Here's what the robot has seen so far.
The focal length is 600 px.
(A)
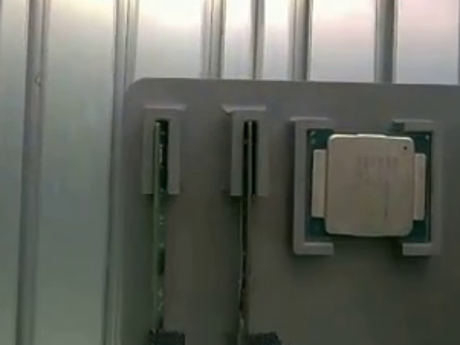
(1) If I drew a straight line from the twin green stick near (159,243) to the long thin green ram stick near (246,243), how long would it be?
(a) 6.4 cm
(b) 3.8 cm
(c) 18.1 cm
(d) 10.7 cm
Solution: b
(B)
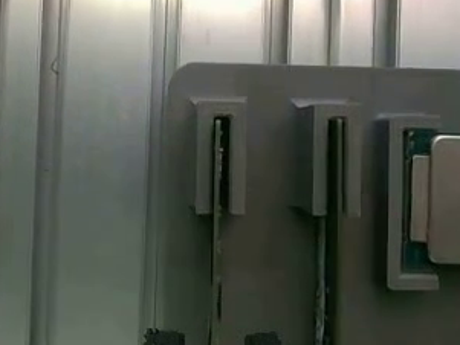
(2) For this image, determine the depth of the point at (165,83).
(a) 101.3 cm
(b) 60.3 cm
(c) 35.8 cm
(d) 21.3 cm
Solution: d
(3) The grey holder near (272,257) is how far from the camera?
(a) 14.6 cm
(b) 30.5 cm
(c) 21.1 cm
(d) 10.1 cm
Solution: c
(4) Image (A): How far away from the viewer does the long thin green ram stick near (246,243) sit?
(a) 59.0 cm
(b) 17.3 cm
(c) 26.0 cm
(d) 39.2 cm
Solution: c
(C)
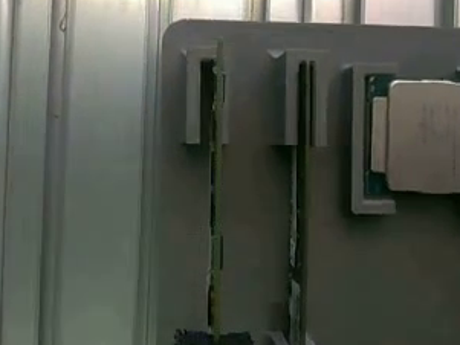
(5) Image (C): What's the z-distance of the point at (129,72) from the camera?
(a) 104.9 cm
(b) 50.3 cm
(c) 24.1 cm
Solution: c
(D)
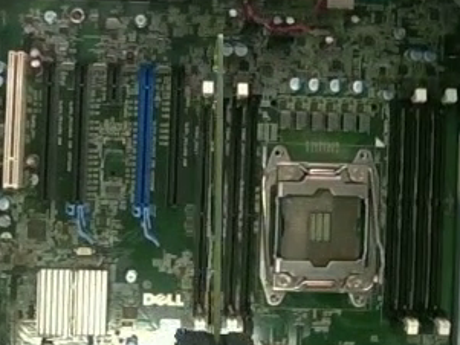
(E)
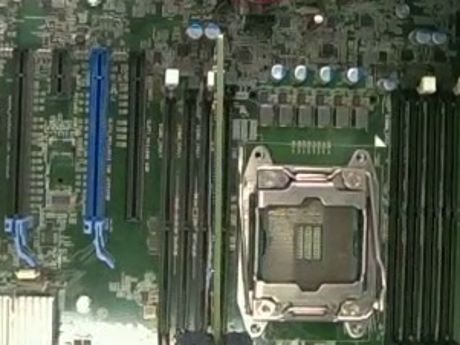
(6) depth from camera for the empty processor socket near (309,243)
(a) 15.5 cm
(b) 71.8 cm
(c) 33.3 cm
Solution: c
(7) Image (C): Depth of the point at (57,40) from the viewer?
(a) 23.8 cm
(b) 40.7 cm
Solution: a
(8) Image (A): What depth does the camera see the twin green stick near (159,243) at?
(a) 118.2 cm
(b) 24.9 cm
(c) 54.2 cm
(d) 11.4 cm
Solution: b
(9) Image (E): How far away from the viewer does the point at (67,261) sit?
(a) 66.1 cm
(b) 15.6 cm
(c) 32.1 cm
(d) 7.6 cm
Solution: c
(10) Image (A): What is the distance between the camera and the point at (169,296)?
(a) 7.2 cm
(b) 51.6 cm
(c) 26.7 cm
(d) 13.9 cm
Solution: c
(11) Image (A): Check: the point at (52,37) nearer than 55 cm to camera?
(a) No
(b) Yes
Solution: b
